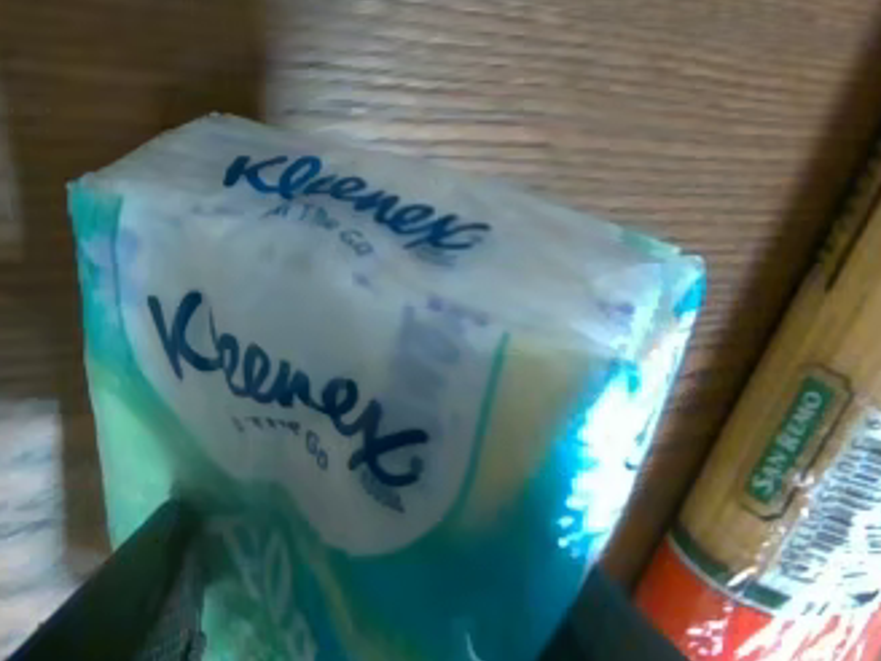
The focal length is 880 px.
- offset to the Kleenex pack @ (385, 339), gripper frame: right by 0.1 inches / up by 1.4 inches / back by 0.6 inches
